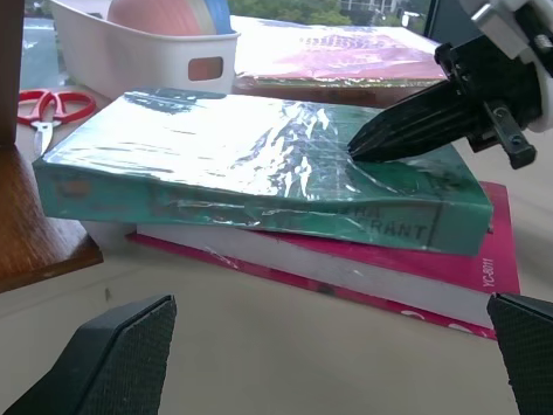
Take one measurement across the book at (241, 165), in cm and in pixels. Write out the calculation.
Real size ~ 22.7 cm
Edges: (53, 149), (479, 186)
Size in the image = sqrt((479 - 53)**2 + (186 - 149)**2) = 428 px
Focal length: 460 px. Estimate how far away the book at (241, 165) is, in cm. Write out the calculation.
Distance = focal length * real size / size in the image = 460 * 22.7 / 428 = 24.4 cm
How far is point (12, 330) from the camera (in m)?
0.204
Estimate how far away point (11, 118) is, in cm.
32.6
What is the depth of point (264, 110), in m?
0.324
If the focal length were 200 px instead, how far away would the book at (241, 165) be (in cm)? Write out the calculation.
Distance = focal length * real size / size in the image = 200 * 22.7 / 428 = 10.6 cm
